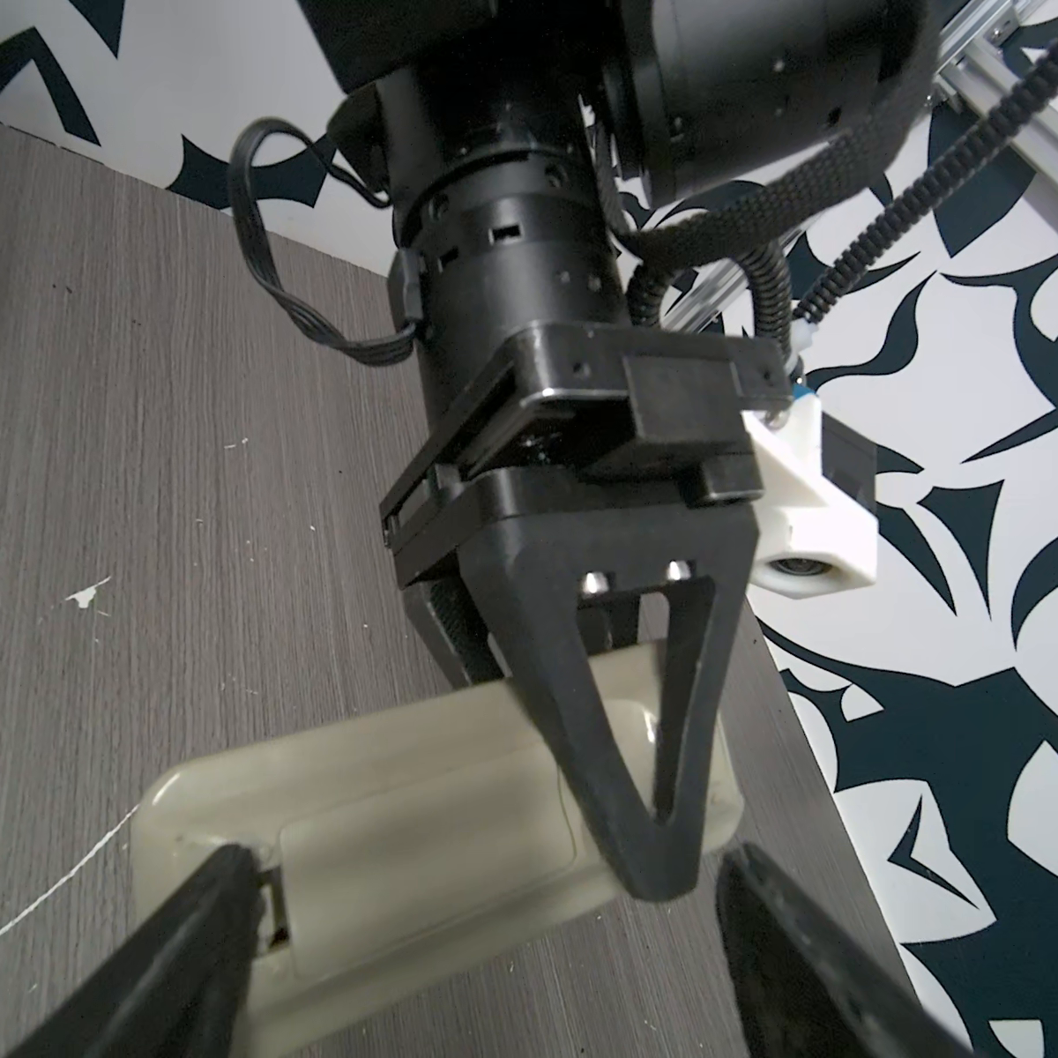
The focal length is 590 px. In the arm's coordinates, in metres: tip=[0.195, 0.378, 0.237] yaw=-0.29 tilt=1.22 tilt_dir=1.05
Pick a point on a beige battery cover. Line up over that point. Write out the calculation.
Beige battery cover: pixel (410, 821)
Where the gripper would land: (431, 895)
Error right in the picture ≈ -0.006 m
Error up in the picture ≈ 0.011 m
Picture right, in the arm's axes = (cos(yaw), sin(yaw)) = (cos(-0.29), sin(-0.29)) = (0.958, -0.286)
Picture up, in the arm's axes = (-sin(yaw), cos(yaw)) = (0.286, 0.958)
Move = error right · picture right + error up · picture up = -0.006 · (0.958, -0.286) + 0.011 · (0.286, 0.958) = (-0.003, 0.012) m
Goal = tip + move = (0.195, 0.378) + (-0.003, 0.012) = (0.192, 0.390) m
Distance to move = √((-0.003)² + 0.012²) = 0.012 m
Lined up already (within 0.02 m)? 0.012 < 0.02, so yes
